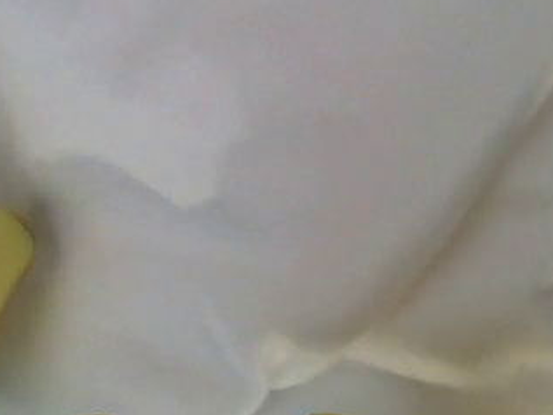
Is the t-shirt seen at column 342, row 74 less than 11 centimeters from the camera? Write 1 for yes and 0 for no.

0

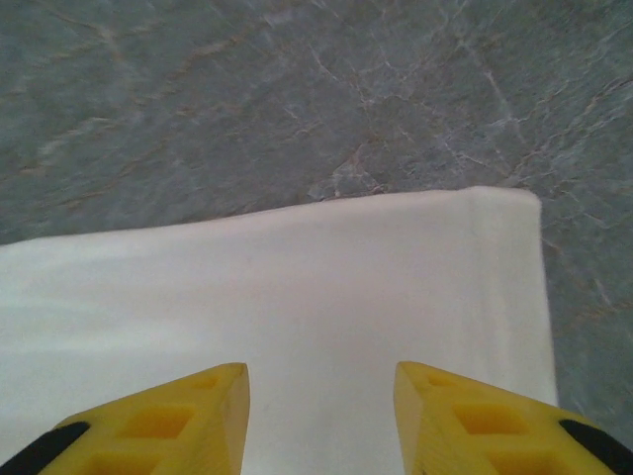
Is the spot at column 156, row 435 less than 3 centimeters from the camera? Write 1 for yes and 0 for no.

0

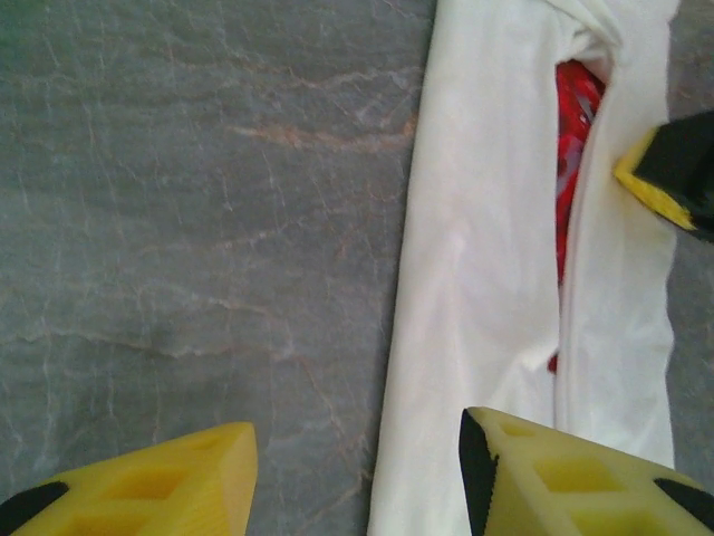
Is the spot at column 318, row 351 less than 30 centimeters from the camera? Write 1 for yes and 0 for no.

1

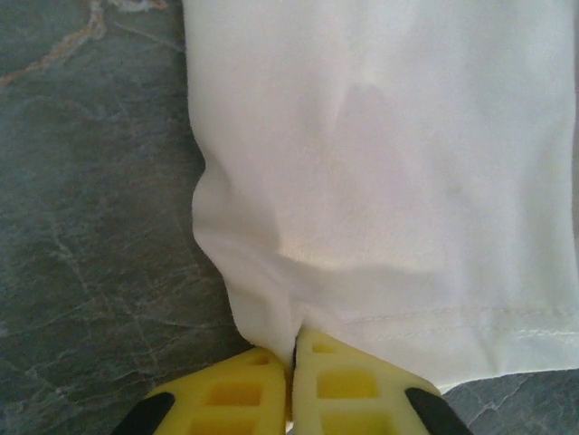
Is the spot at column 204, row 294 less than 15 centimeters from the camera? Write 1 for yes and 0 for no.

1

